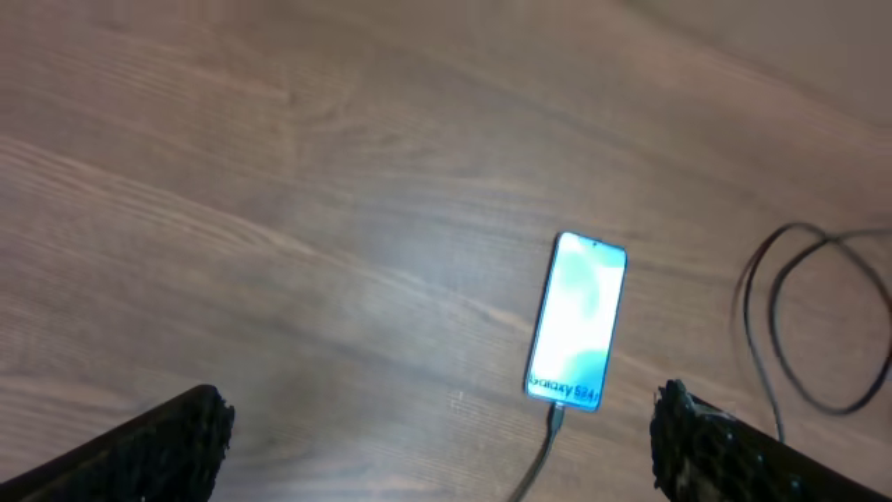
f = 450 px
the phone aperture needed: 7.5 centimetres
real length of the phone: 15.8 centimetres
